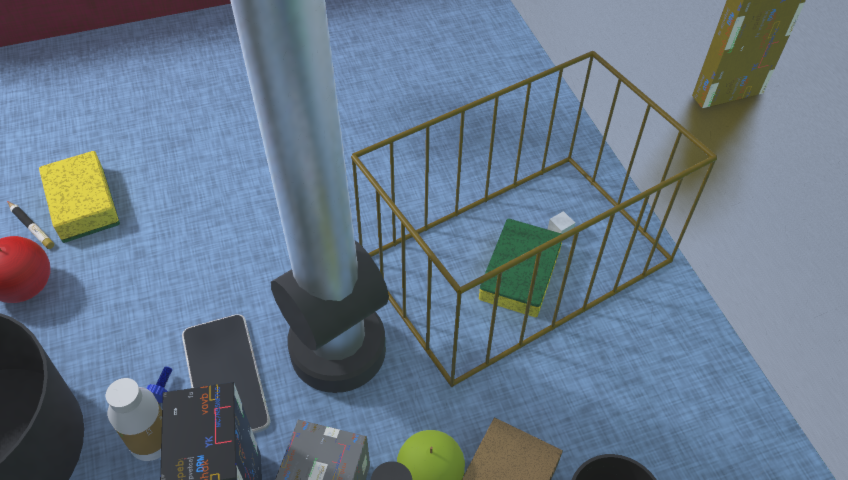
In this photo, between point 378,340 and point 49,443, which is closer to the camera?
point 49,443

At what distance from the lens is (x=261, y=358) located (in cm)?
88.7

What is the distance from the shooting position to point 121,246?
0.982 meters

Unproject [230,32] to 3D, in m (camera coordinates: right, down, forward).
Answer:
(-0.303, -0.325, 1.243)

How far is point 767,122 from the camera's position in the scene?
7.037 ft

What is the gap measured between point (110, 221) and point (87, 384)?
0.725 feet

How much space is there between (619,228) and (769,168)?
4.021ft

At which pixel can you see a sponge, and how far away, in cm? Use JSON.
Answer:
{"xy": [78, 196], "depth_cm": 98.6}

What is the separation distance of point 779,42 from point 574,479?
173.3 centimetres

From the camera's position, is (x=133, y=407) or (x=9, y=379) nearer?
(x=133, y=407)

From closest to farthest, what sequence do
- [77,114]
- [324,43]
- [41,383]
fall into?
[324,43] → [41,383] → [77,114]

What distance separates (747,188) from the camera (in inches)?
78.60

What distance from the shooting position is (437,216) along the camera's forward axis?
3.337 ft

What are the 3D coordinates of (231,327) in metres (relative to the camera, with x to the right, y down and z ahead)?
(-0.219, 0.099, 0.902)

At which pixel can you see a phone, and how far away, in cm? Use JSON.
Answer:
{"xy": [227, 362], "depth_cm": 87.4}

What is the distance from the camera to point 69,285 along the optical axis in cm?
94.5

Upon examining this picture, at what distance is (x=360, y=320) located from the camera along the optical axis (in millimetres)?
800

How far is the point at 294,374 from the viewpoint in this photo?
2.872 ft

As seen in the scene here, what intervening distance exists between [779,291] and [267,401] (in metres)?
1.362
